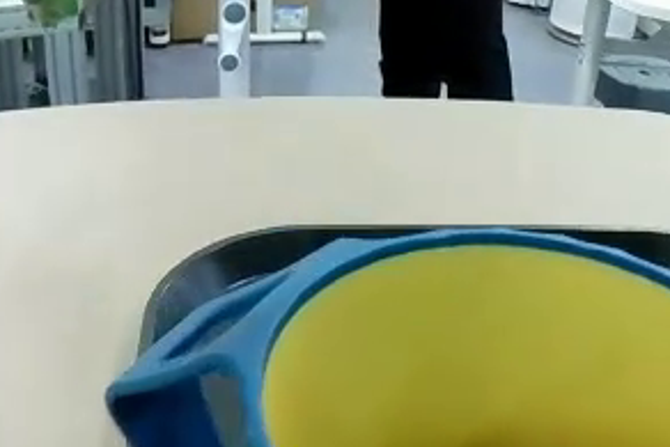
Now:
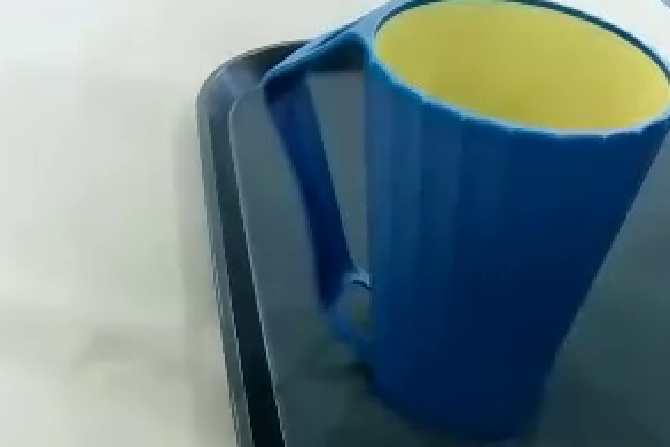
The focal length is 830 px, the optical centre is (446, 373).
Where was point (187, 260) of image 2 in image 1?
out of view
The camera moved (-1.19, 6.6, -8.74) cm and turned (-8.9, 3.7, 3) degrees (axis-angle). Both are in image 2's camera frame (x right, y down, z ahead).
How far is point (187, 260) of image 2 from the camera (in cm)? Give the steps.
Match in image 1: out of view, so can't triangulate
Estimated depth ≈ 30.7 cm
